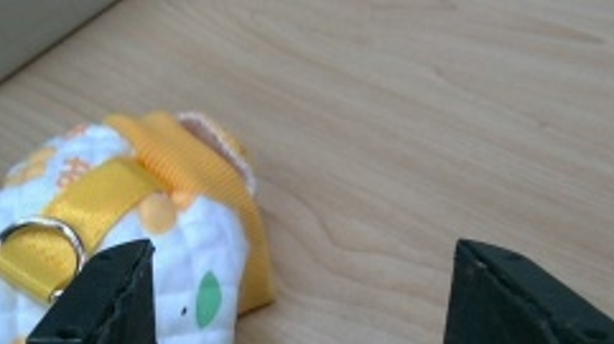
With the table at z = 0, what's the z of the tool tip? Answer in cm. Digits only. 8
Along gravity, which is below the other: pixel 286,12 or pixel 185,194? pixel 286,12
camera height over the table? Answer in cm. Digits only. 17
